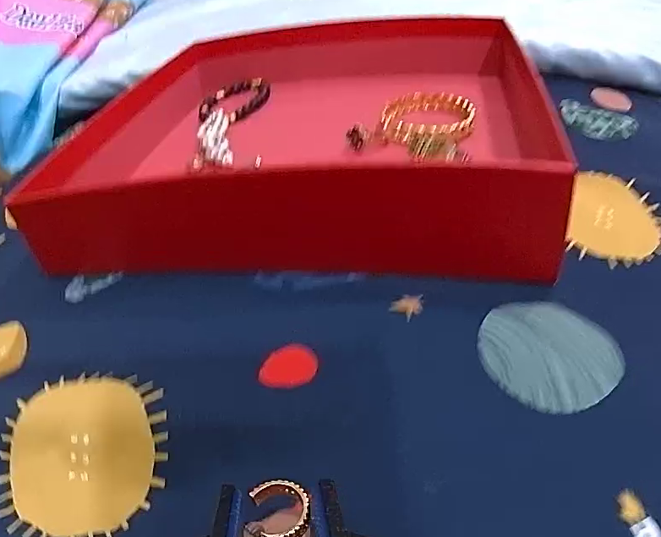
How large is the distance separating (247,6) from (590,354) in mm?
507

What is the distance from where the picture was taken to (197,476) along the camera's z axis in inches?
5.69

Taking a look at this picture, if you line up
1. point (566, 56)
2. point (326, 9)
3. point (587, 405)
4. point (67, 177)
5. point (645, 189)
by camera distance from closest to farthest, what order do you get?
1. point (587, 405)
2. point (645, 189)
3. point (67, 177)
4. point (566, 56)
5. point (326, 9)

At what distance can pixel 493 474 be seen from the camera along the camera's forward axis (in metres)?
0.132

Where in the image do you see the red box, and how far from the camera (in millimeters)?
(299, 220), 190 millimeters

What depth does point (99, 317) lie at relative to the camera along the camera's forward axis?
0.207 meters

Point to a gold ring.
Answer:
[279,513]

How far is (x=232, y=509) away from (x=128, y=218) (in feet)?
0.460

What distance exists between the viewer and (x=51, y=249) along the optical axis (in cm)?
22.6

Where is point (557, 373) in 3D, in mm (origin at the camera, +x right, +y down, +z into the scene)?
(73, 30, 155)

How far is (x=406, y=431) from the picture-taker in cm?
14.7

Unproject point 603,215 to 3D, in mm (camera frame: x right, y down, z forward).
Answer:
(125, -30, 218)

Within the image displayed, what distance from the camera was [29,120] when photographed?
0.419m

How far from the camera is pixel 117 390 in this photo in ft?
0.569

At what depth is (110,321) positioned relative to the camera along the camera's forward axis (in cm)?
20.4

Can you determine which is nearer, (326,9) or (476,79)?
(476,79)

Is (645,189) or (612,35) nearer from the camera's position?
(645,189)

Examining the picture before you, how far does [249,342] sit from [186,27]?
42.5cm

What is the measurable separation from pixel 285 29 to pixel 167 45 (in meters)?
0.142
